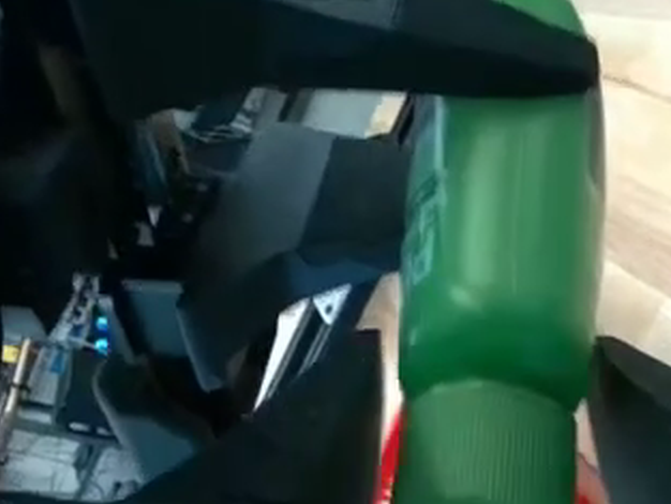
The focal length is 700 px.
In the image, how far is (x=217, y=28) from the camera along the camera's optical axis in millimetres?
102

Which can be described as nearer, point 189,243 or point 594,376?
point 594,376

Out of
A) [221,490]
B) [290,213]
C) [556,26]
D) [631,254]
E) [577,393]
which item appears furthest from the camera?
[631,254]

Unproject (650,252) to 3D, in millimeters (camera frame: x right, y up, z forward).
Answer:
(158, 0, 331)

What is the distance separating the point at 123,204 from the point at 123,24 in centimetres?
5.2

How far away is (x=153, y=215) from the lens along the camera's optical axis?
0.149m

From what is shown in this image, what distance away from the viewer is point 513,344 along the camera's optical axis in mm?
89

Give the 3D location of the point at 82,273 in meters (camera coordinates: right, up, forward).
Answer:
(-0.047, -0.004, 0.138)

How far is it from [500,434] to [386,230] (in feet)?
0.195

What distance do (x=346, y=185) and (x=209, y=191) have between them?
0.101 ft

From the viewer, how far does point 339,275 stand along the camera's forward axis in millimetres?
140

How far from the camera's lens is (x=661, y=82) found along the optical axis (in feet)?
1.189

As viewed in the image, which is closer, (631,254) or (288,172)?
(288,172)

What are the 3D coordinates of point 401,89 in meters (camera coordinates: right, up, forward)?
(0.011, 0.026, 0.109)

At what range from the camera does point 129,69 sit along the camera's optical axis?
0.334ft

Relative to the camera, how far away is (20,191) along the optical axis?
4.70 inches

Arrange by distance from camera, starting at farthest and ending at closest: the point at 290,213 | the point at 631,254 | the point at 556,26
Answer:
the point at 631,254, the point at 290,213, the point at 556,26

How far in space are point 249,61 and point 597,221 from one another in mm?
58

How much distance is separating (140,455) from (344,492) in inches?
3.81

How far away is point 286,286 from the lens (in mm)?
142

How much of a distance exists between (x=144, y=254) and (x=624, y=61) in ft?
1.136

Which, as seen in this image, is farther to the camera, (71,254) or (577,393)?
(71,254)

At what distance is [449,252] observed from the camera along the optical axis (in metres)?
0.098
